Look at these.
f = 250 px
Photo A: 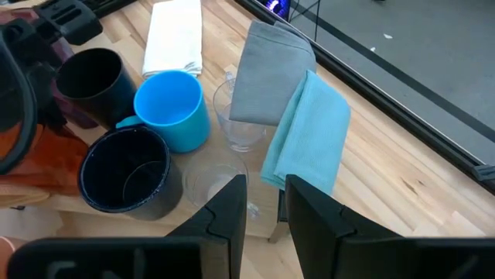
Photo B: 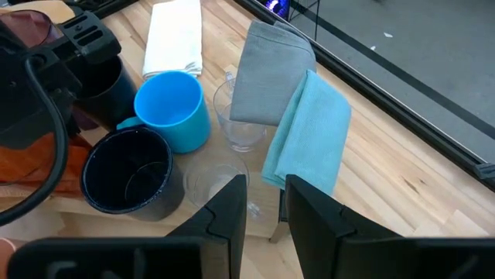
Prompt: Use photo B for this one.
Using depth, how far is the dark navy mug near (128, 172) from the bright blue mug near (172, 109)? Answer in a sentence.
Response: The straight-line distance between the dark navy mug near (128, 172) and the bright blue mug near (172, 109) is 11.0 cm.

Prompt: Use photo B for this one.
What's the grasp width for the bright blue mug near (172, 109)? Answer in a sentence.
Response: The bright blue mug near (172, 109) has a width of 11.6 cm.

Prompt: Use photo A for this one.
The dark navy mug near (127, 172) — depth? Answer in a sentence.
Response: The dark navy mug near (127, 172) has a depth from the camera of 35.6 cm.

